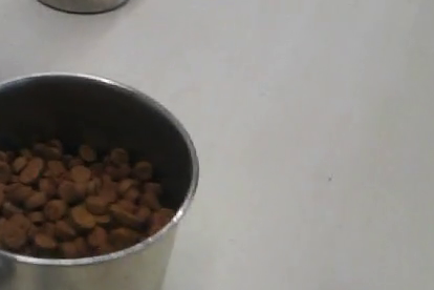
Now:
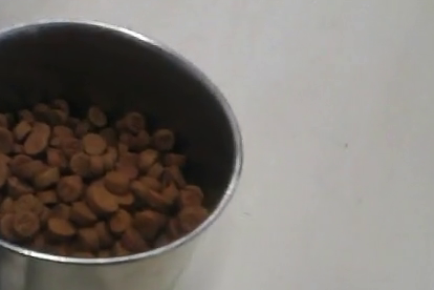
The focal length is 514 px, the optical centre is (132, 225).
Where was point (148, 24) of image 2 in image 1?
[148, 78]
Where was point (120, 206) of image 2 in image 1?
[97, 224]
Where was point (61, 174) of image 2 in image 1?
[48, 198]
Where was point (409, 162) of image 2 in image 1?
[391, 194]
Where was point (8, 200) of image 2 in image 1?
[3, 219]
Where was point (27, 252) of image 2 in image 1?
[8, 255]
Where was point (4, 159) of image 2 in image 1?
[1, 186]
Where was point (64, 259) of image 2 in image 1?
[38, 260]
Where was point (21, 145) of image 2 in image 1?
[17, 176]
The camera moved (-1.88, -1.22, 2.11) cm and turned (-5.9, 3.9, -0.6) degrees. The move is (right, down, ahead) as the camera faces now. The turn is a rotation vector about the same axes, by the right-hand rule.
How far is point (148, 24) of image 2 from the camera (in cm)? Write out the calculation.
Match in image 1: (148, 78)
Lens distortion: small
Without the rotation = (148, 78) rotated by (5.9, -3.9, 0.6) degrees = (115, 19)
Shift in x = 115 - 148 = -33 px
Pixels from centre = 115 - 132 = -17 px
Depth = (focal length × move right - pixels from centre × move ahead) / shift = (514 × (-1.88) - (-17) × 2.11) / (-33) = (-966.32 - (-35.87)) / (-33) = -930.45 / (-33) = 28.2 cm
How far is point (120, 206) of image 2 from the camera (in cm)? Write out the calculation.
Match in image 1: (97, 224)
Lens distortion: small
Without the rotation = (97, 224) rotated by (5.9, -3.9, 0.6) degrees = (62, 170)
Shift in x = 62 - 120 = -58 px
Pixels from centre = 62 - 132 = -70 px
Depth = (focal length × move right - pixels from centre × move ahead) / shift = (514 × (-1.88) - (-70) × 2.11) / (-58) = (-966.32 - (-147.7)) / (-58) = -818.62 / (-58) = 14.1 cm
